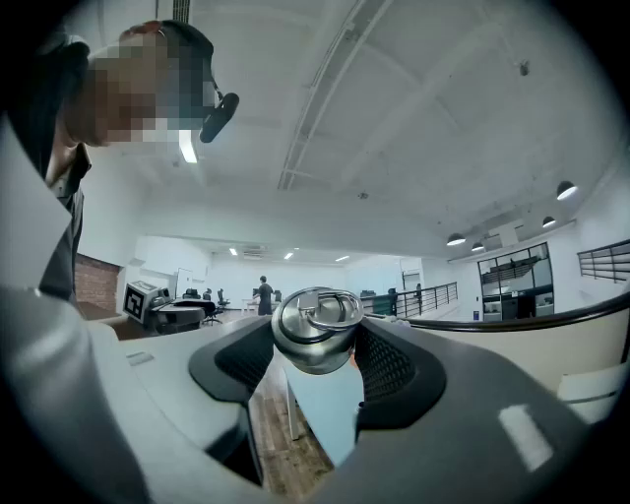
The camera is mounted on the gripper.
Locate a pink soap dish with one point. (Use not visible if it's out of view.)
not visible
Locate the lid with one point. (Use not visible if it's out of view.)
(318, 331)
In this picture, how far from the camera is the point at (404, 269)? Roughly is fine.
4.8 metres.
